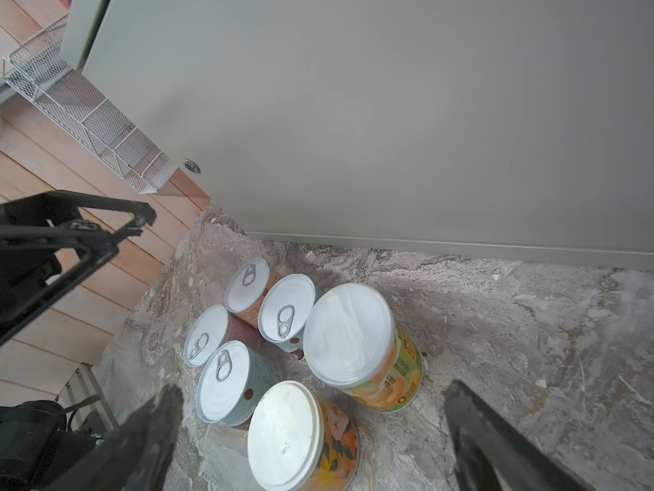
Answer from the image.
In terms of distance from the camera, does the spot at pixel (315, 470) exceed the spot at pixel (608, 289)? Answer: no
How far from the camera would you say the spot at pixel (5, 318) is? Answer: The range from the camera to the spot at pixel (5, 318) is 138 millimeters.
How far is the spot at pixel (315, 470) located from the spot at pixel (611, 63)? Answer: The spot at pixel (611, 63) lies at a distance from the spot at pixel (315, 470) of about 267 millimeters.
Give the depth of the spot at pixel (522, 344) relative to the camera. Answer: The range from the camera to the spot at pixel (522, 344) is 226 millimeters.
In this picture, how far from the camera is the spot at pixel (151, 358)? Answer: The depth at the spot at pixel (151, 358) is 479 millimeters.
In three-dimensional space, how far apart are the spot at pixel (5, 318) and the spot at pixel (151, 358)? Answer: The Euclidean distance from the spot at pixel (5, 318) to the spot at pixel (151, 358) measures 401 millimeters.
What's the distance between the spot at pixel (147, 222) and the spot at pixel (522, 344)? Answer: The real-world distance between the spot at pixel (147, 222) and the spot at pixel (522, 344) is approximately 335 millimeters.
